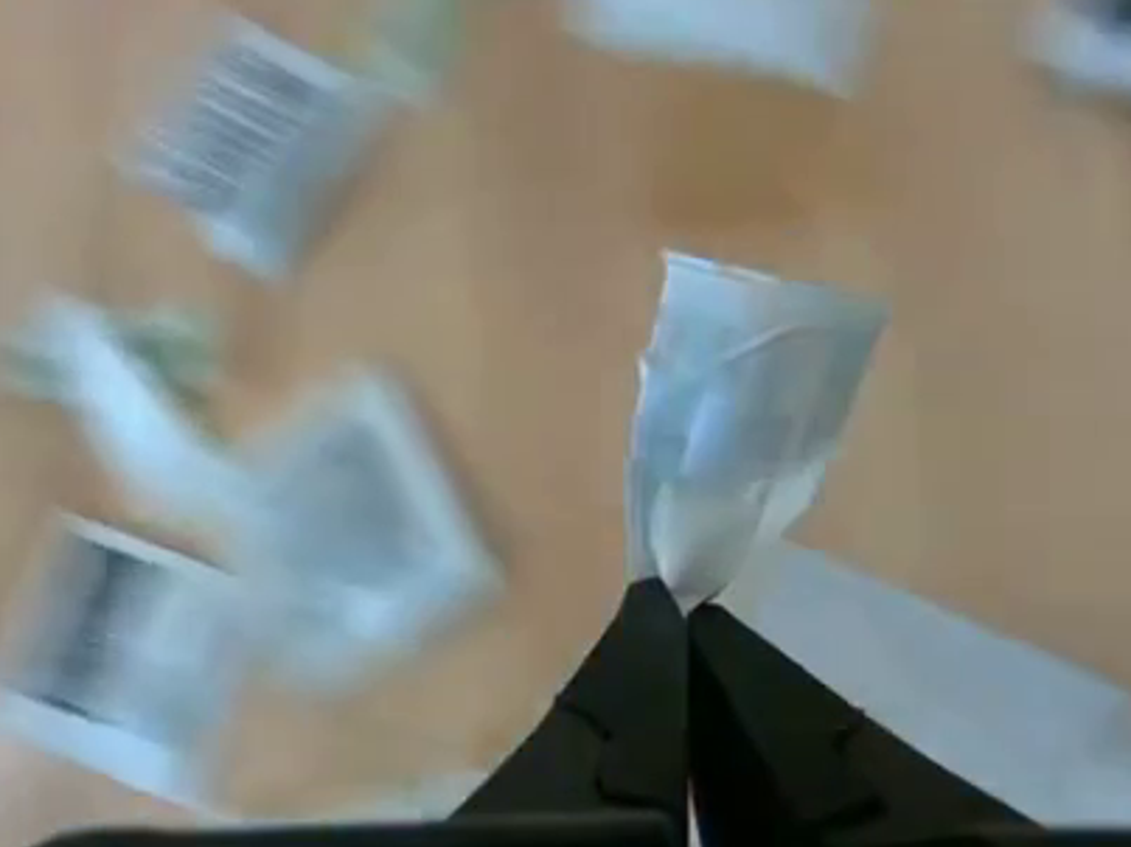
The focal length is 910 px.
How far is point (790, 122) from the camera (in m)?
0.182
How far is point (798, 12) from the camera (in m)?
0.186
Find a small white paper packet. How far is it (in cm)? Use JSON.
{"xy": [253, 147], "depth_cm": 21.6}
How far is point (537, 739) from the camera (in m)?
0.071
